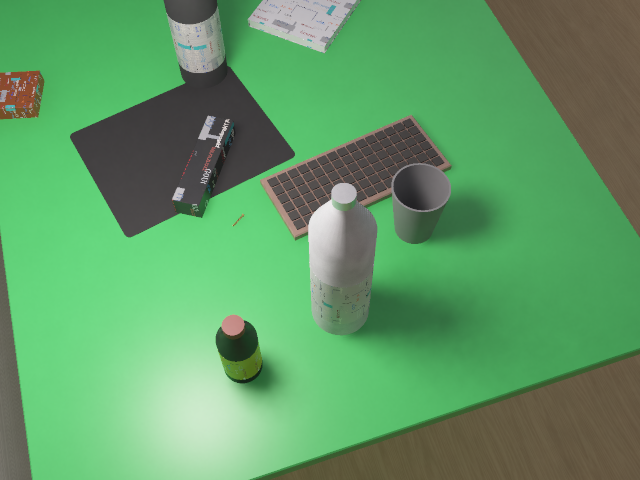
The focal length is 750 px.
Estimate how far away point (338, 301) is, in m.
1.03
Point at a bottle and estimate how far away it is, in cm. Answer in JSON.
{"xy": [239, 349], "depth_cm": 99.6}
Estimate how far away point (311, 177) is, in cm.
125.5
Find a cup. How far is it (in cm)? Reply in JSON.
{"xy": [418, 195], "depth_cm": 120.0}
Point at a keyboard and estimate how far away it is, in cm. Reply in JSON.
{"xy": [352, 166], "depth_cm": 126.6}
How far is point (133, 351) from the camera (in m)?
1.11
